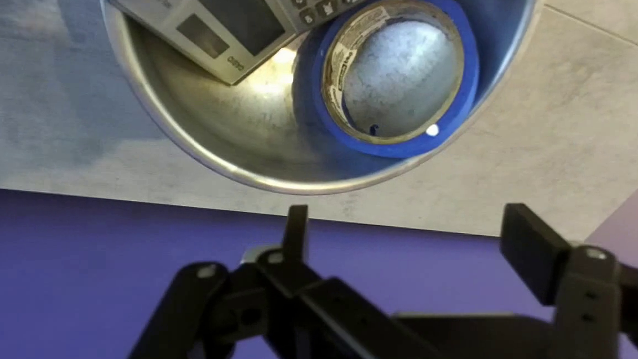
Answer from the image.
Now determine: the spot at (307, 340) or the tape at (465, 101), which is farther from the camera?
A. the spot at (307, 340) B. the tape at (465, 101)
B
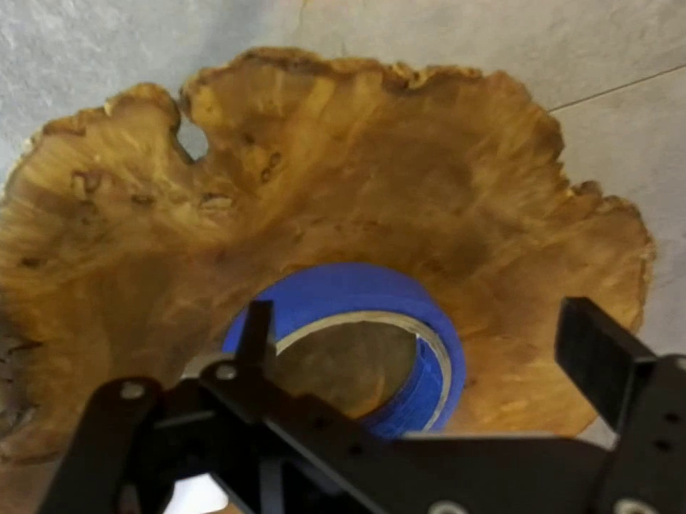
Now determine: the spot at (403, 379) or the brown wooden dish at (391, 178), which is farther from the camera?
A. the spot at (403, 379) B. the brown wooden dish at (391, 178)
A
